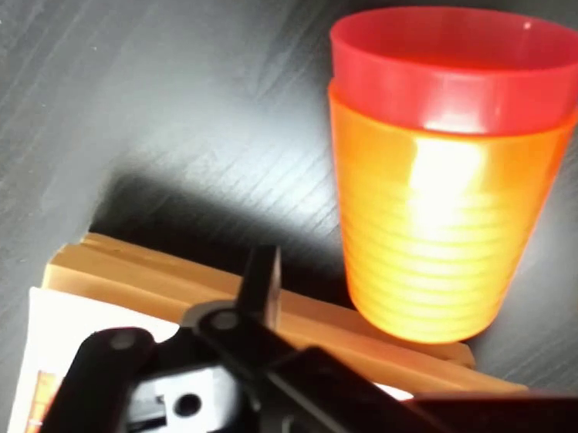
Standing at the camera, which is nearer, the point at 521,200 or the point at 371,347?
the point at 521,200

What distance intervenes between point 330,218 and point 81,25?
4.64 inches

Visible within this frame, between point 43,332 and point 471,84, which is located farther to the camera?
point 43,332

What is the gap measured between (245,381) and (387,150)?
0.080m

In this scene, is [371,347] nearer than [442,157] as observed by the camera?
No

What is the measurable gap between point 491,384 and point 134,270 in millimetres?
142

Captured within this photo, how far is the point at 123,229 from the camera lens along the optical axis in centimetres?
23.9

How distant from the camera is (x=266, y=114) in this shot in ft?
0.711

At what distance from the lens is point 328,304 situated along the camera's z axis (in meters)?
0.244

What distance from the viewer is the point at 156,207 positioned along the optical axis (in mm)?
234

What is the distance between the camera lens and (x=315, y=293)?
0.251 meters

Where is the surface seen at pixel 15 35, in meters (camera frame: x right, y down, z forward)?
(-0.097, -0.065, 0.206)

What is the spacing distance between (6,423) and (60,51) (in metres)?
0.185

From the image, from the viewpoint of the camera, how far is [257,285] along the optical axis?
13.2cm

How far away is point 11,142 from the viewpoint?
8.80 inches

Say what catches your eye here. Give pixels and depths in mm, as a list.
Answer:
- orange cup (451, 238): 162 mm
- red cup (458, 95): 140 mm

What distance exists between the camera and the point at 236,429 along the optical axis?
0.116 m

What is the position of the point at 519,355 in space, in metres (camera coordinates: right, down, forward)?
(0.109, 0.066, 0.263)
